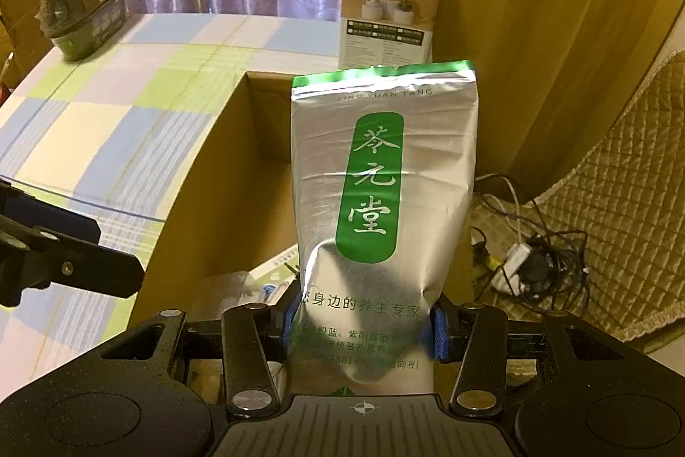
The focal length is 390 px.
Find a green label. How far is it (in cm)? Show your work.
Pixel: (369, 211)
Opposite edges: (344, 183), (400, 190)
Apparent size = √((400 - 344)² + (190 - 183)²) = 56 px
Real size ≈ 1.7 cm
Depth = focal length · real size / apparent size = 390 · 1.7 / 56 = 11.8 cm
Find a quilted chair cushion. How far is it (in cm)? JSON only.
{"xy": [673, 197], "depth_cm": 44.9}
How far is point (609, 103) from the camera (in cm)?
68.6
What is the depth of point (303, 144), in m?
0.130
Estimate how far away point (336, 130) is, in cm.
12.9
